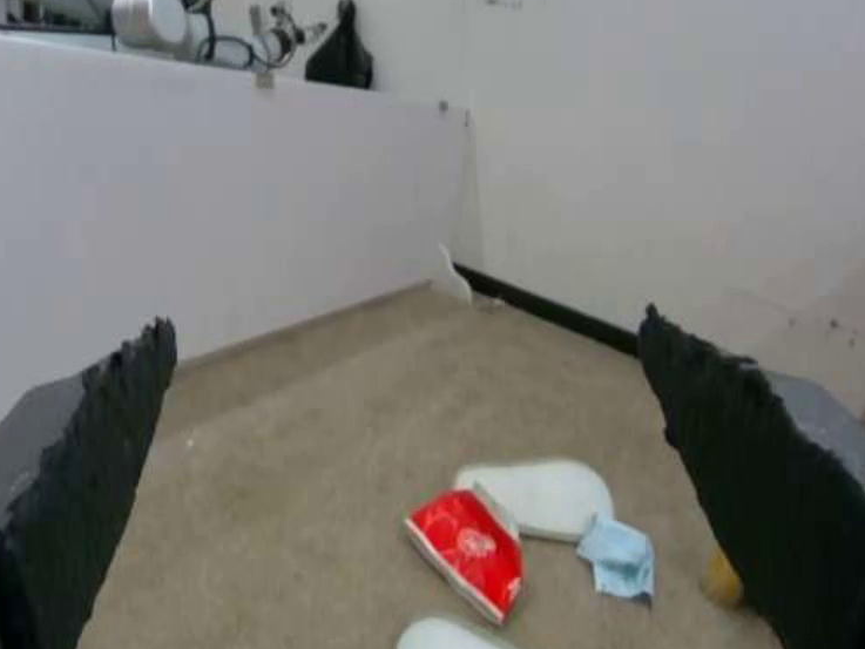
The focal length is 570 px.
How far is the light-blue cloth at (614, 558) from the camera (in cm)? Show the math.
Actual size: about 9.6 cm
Opposite edges: (582, 558), (653, 558)
Size in pixels = 653 - 582 = 71 px
Distance from the camera = focal length * actual size / size in pixels = 570 * 9.6 / 71 = 77.1 cm
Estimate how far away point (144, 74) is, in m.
0.88
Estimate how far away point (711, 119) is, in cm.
137.8
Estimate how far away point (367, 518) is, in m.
0.81
